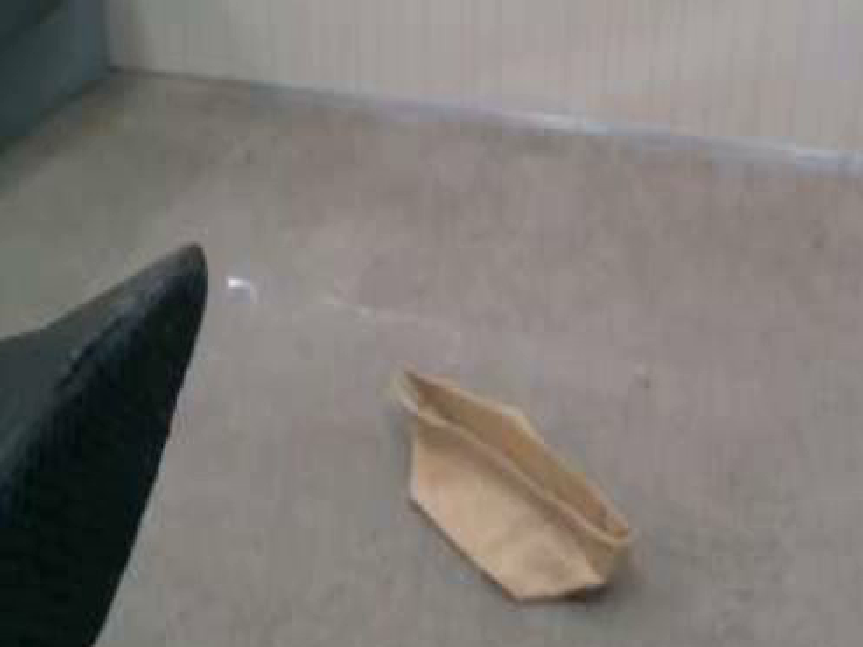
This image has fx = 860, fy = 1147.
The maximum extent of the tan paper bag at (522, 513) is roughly 205 mm.
